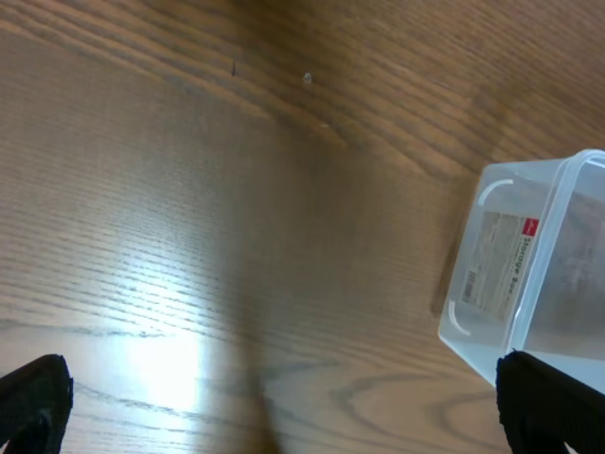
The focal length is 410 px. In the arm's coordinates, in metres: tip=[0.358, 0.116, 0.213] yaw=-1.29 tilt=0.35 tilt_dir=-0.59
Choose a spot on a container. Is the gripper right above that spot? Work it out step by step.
Container: pixel (574, 290)
Going straight down, the gripper lands at: (217, 204)
Gap right in the image ≈ 0.362 m
Gap up in the image ≈ -0.102 m
Image right, in the arm's axes = (cos(yaw), sin(yaw)) = (cos(-1.29), sin(-1.29)) = (0.277, -0.961)
Image up, in the arm's axes = (-sin(yaw), cos(yaw)) = (0.961, 0.277)
Move = gap right × image right + gap up × image up = 0.362 × (0.277, -0.961) + (-0.102) × (0.961, 0.277) = (0.002, -0.376) m
Target = tip + move = (0.358, 0.116) + (0.002, -0.376) = (0.360, -0.260) m
Distance to move = √(0.002² + (-0.376)²) = 0.376 m
Lined up (within 0.02 m)? 0.376 ≥ 0.02, so no
